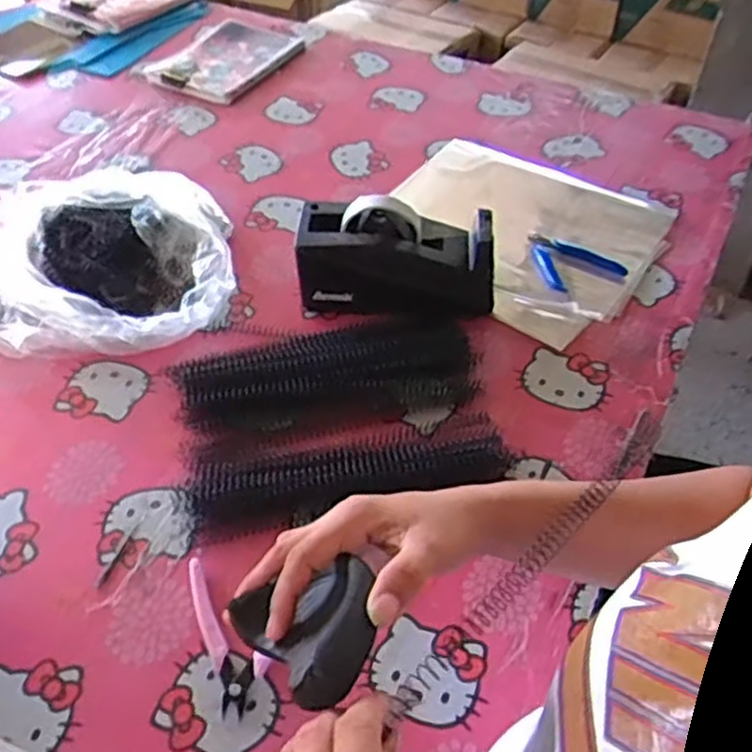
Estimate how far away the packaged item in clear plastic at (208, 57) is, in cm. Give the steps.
Opposite edges: (132, 72), (304, 42)
Real span parallel to the image plane ≈ 27.8 cm
Span in the image = √((304 − 132)² + (72 − 42)²) = 175 px
Focal length ≈ 740 px
Depth = focal length × real span / span in the image = 740 × 27.8 / 175 = 117.6 cm
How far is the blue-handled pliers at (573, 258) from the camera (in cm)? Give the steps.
Opposite edges: (529, 250), (625, 280)
Real span parallel to the image plane ≈ 11.3 cm
Span in the image = √((625 − 529)² + (280 − 250)²) = 101 px
Depth = focal length × real span / span in the image = 740 × 11.3 / 101 = 82.8 cm
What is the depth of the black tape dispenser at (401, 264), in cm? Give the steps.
Opposite edges: (294, 253), (493, 260)
Real span parallel to the image plane ≈ 20.7 cm
Span in the image = √((493 − 294)² + (260 − 253)²) = 199 px
Depth = focal length × real span / span in the image = 740 × 20.7 / 199 = 77.0 cm
